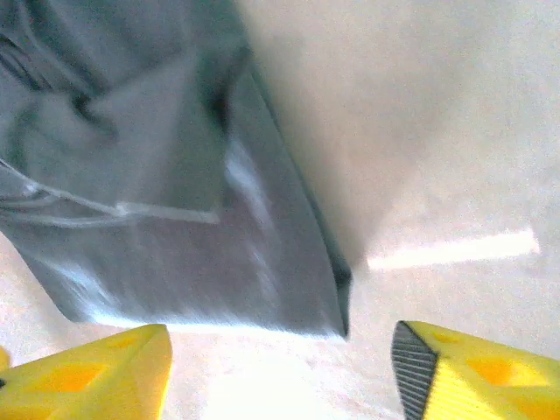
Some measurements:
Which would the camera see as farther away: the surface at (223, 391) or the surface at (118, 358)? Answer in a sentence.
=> For the surface at (223, 391) versus the surface at (118, 358), the deeper object is the surface at (223, 391).
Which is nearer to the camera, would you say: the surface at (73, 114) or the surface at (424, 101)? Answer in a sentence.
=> In the depth comparison of the surface at (73, 114) and the surface at (424, 101), the closer one is the surface at (424, 101).
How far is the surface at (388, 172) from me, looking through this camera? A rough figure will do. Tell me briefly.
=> The surface at (388, 172) sits 13 cm from the camera.
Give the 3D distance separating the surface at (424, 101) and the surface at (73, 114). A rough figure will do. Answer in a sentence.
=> The 3D distance between the surface at (424, 101) and the surface at (73, 114) comes to 15 cm.
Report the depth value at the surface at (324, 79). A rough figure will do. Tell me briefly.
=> The camera depth at the surface at (324, 79) is 13 cm.
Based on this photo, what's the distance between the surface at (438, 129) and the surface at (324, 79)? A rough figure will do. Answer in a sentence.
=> Measured in 3D, the distance from the surface at (438, 129) to the surface at (324, 79) is 5 cm.
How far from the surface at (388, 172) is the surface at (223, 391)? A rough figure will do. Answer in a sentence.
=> Between the surface at (223, 391) and the surface at (388, 172), the distance is 21 cm.
